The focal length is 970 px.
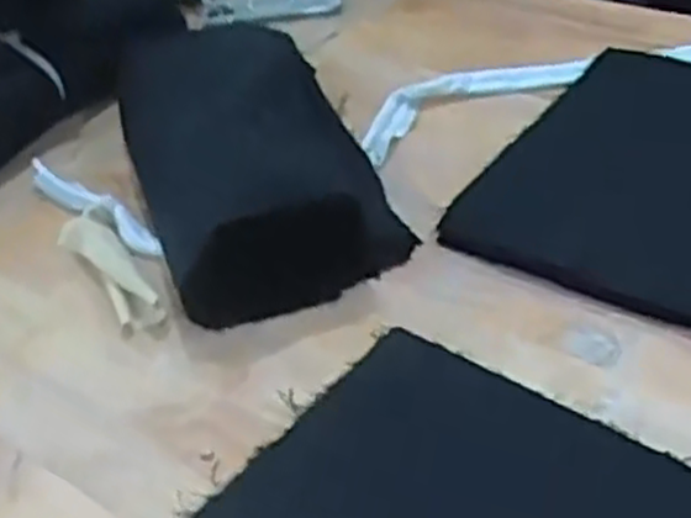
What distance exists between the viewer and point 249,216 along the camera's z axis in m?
0.631

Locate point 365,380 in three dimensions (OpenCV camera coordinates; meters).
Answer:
(0.013, 0.076, 0.605)

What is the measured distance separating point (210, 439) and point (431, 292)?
0.590 ft

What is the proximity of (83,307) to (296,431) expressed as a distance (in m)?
0.210

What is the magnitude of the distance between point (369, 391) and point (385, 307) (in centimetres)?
7.4

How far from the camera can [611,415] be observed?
55.6cm

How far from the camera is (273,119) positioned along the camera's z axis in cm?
75.6

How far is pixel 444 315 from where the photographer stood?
2.101 ft

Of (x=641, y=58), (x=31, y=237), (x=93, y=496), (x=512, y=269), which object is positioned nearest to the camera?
(x=93, y=496)

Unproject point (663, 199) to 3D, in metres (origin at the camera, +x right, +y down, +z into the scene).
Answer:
(0.282, -0.053, 0.862)

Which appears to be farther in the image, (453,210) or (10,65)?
(10,65)

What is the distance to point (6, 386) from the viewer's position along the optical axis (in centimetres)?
64.2

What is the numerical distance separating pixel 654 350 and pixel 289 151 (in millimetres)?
279

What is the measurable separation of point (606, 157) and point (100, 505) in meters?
0.524

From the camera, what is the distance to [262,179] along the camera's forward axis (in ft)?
2.163

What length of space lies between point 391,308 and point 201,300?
0.417 feet

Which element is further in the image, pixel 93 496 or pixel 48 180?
pixel 48 180

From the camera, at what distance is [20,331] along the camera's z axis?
0.687 metres

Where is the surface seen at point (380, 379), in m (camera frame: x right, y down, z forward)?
(0.022, 0.075, 0.607)

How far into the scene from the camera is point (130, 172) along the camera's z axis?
2.802 ft

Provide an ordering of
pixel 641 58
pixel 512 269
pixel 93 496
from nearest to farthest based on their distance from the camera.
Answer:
pixel 93 496, pixel 512 269, pixel 641 58

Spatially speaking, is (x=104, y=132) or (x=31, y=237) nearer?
(x=31, y=237)

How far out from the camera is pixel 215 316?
657 millimetres
